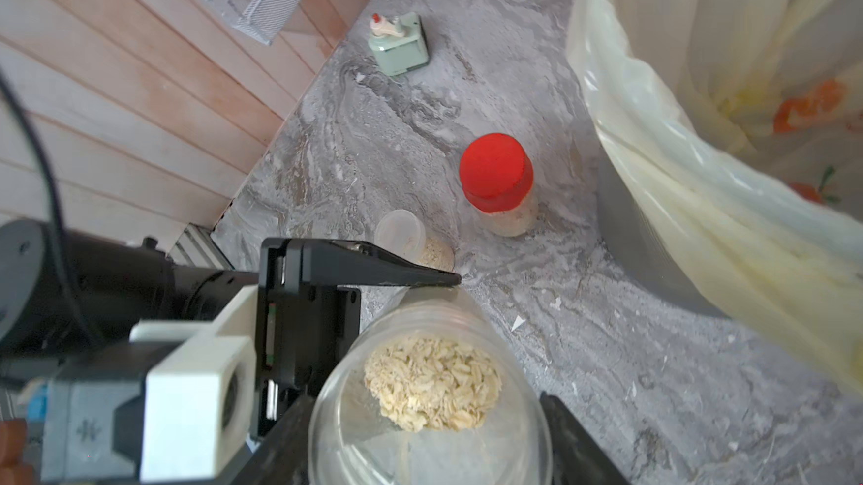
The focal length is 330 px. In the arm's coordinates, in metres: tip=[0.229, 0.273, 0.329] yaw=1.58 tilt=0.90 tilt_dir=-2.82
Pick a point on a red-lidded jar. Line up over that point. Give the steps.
Red-lidded jar: pixel (497, 176)
Where the gripper would land: (535, 383)
Error right in the image ≈ -0.005 m
Error up in the image ≈ 0.169 m
Image right, in the arm's axes = (cos(yaw), sin(yaw)) = (cos(1.58), sin(1.58)) = (-0.009, 1.000)
Image up, in the arm's axes = (-sin(yaw), cos(yaw)) = (-1.000, -0.009)
Move = error right · image right + error up · image up = -0.005 · (-0.009, 1.000) + 0.169 · (-1.000, -0.009) = (-0.169, -0.007) m
Goal = tip + move = (0.229, 0.273) + (-0.169, -0.007) = (0.060, 0.266) m
Length of the move = √((-0.169)² + (-0.007)²) = 0.169 m
Lined up to begin with (within 0.02 m)? 0.169 ≥ 0.02, so no
